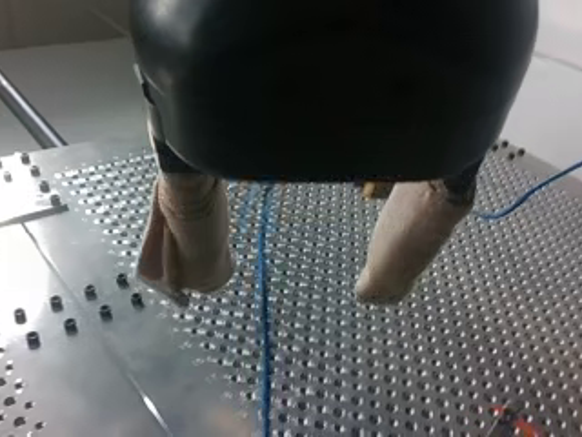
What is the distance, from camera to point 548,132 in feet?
4.25

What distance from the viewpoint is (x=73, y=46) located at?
8.789ft

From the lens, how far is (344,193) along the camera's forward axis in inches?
27.71

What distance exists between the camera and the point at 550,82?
127.5 cm

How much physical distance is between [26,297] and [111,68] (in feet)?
7.43

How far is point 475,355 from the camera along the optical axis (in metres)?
0.51

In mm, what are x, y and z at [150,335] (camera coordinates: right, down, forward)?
(-119, 99, 460)

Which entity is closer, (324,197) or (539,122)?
(324,197)

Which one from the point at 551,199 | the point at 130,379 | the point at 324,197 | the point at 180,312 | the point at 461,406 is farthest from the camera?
the point at 551,199

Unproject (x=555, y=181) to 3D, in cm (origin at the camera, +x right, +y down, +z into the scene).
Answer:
(38.8, -5.4, 83.2)

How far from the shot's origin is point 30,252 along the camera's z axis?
518mm

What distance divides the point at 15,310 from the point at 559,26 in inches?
55.97

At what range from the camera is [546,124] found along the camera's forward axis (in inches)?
50.97

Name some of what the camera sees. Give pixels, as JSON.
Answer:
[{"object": "cable", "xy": [262, 301]}]

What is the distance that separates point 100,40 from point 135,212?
248.3cm

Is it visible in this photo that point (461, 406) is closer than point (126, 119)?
Yes

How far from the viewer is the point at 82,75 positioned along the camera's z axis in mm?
2417

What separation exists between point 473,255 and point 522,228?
112 millimetres
